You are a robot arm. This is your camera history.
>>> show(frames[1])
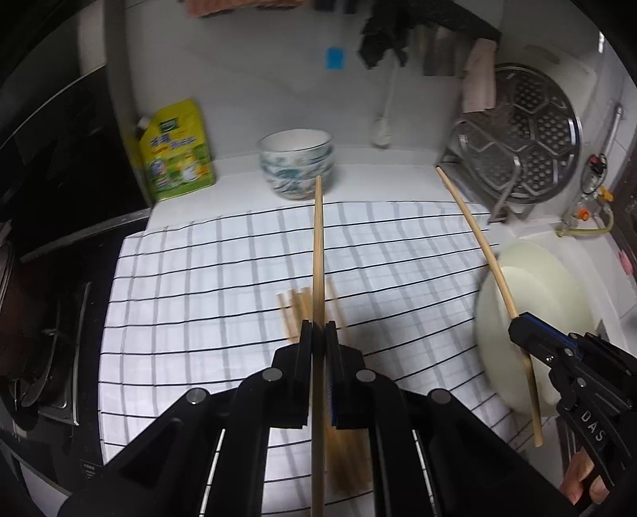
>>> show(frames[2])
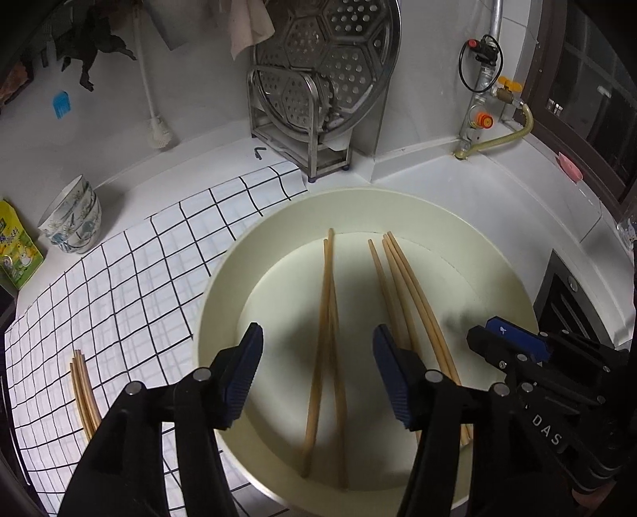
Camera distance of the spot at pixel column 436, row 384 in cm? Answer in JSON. {"result_cm": 6.9}
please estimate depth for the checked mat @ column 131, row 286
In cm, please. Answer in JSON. {"result_cm": 24.3}
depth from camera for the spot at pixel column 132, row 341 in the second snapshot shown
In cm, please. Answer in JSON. {"result_cm": 20.7}
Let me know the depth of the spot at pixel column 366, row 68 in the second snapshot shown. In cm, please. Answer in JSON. {"result_cm": 19.7}
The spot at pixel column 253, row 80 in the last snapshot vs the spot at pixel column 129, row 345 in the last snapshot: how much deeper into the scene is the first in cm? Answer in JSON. {"result_cm": 14.1}
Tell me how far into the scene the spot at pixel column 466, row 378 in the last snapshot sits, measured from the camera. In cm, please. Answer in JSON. {"result_cm": 18.2}
